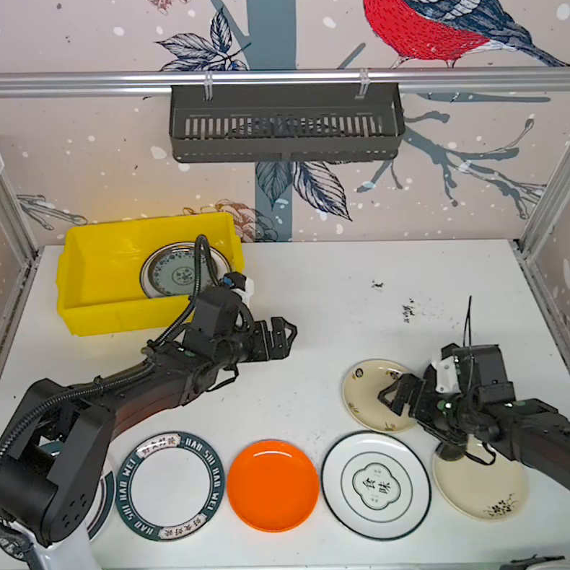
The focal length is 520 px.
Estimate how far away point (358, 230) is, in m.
1.264
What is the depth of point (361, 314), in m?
1.136
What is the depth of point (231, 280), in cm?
85.5
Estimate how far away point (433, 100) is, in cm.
102.8
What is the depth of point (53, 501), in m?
0.472
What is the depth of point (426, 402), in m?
0.811
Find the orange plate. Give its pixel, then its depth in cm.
(273, 485), 87.5 cm
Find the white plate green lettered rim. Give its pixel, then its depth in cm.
(169, 486), 87.7 cm
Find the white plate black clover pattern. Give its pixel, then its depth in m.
(374, 486), 0.873 m
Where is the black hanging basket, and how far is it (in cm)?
(205, 128), 96.8 cm
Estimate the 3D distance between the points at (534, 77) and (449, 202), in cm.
32.1
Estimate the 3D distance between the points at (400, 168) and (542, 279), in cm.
44.7
